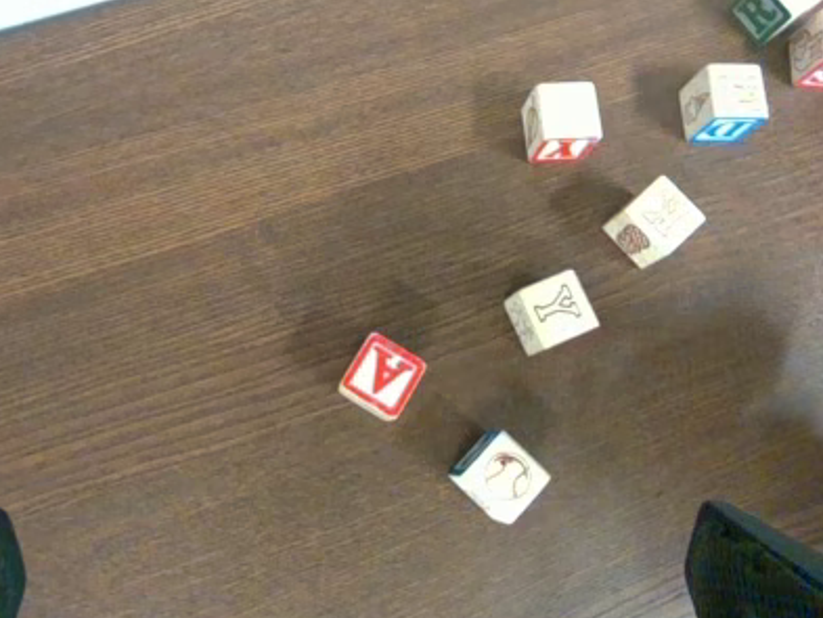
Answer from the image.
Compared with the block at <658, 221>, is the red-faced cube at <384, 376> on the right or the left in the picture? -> left
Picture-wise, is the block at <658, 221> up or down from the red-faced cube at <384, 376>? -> up
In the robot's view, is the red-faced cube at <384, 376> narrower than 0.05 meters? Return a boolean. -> true
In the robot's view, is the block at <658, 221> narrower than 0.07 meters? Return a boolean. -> true
